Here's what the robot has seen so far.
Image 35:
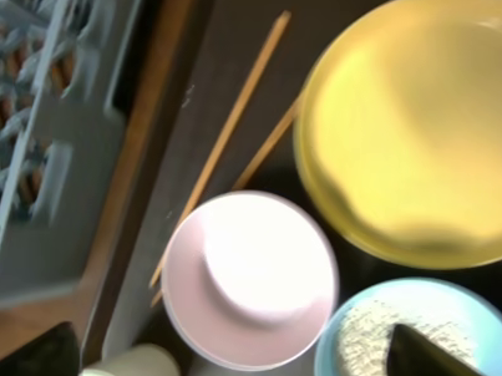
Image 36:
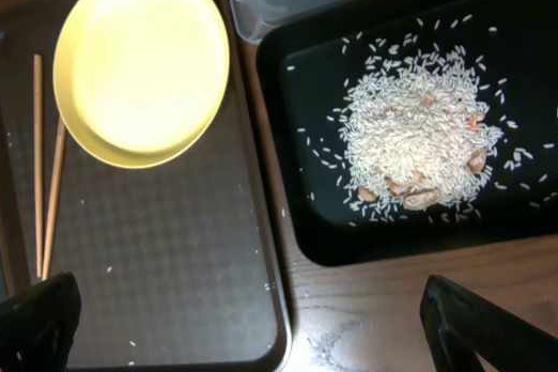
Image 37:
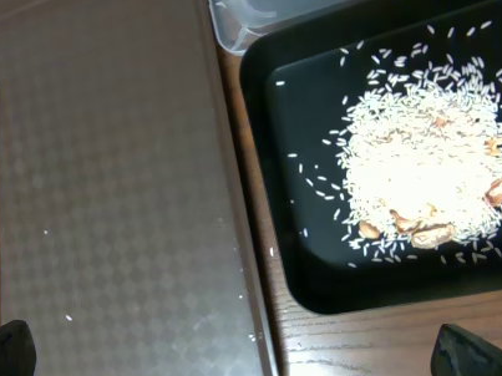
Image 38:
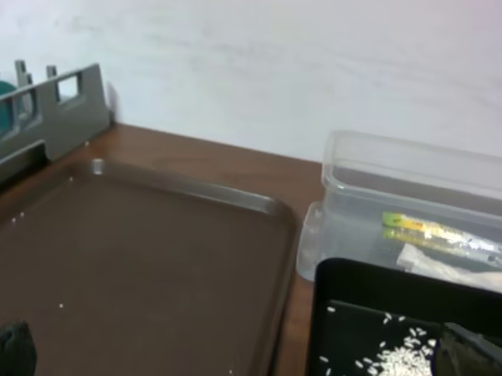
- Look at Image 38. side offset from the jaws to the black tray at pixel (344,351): Right: 3.5 inches.
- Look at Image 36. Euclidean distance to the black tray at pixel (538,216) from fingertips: 10.5 inches.
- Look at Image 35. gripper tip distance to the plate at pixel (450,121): 10.3 inches.
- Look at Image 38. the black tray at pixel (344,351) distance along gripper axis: 6.6 inches.
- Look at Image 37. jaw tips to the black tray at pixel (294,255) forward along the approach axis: 7.3 inches.
